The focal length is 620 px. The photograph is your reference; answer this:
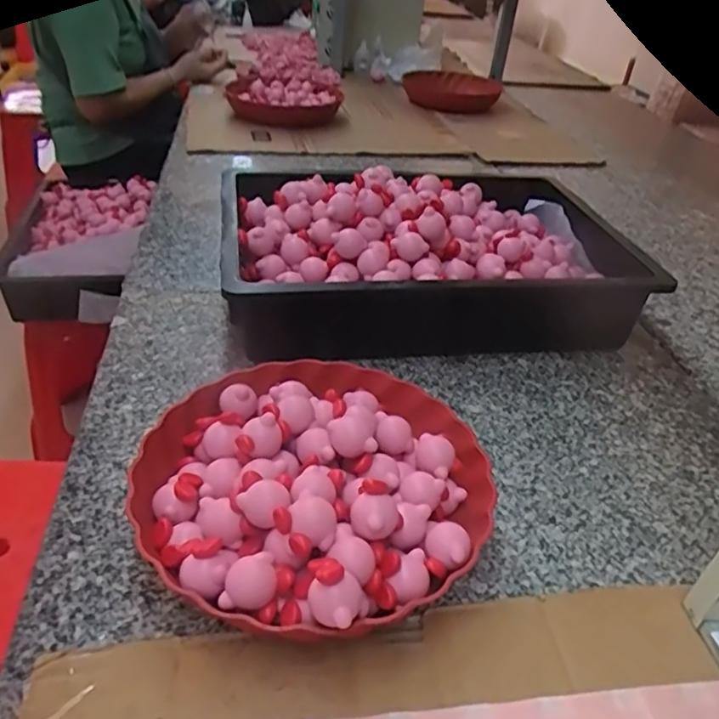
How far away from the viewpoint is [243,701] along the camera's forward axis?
339 millimetres

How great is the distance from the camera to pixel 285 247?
61.8cm

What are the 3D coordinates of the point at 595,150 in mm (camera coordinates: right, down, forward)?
(465, -411, 1218)

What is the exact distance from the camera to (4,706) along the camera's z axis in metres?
0.330

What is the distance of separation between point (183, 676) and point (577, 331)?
1.562ft

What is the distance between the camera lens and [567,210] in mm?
763

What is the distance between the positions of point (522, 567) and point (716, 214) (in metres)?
0.826

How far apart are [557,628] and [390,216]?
0.414 meters

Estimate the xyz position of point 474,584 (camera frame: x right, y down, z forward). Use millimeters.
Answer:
(78, 153, 420)

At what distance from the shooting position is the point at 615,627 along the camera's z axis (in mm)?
396

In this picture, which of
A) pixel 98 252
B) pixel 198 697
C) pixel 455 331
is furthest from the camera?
pixel 98 252

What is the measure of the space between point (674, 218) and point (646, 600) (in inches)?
29.15

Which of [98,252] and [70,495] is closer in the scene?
[70,495]

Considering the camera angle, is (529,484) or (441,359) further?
(441,359)

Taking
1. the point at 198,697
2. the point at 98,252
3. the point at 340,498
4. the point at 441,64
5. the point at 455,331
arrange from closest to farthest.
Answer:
the point at 198,697, the point at 340,498, the point at 455,331, the point at 98,252, the point at 441,64

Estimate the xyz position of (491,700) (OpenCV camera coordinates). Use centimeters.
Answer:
(7.5, 19.4, 35.2)

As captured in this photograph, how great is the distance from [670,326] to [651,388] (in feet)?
0.443

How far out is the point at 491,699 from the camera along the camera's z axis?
13.90 inches

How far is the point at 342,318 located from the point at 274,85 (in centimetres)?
79.5

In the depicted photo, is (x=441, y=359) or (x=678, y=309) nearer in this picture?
(x=441, y=359)

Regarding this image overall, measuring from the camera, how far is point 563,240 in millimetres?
729

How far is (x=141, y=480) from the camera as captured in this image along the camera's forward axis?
0.408 meters

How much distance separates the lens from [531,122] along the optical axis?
133.3cm
